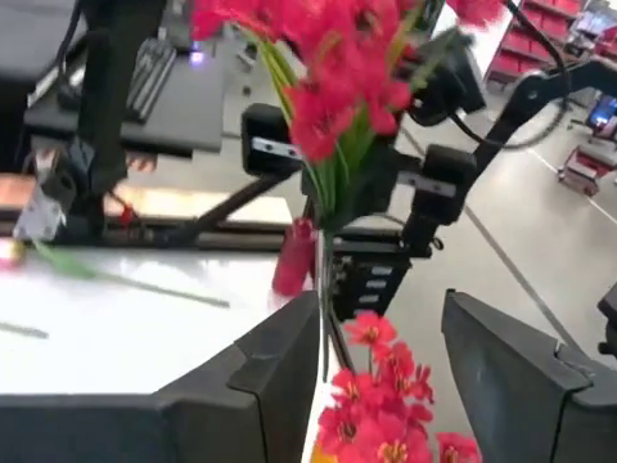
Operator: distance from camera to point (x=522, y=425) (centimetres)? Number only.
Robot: 6.5
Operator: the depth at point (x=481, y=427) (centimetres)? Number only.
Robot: 8.1
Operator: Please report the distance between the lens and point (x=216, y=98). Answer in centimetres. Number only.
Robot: 108.6
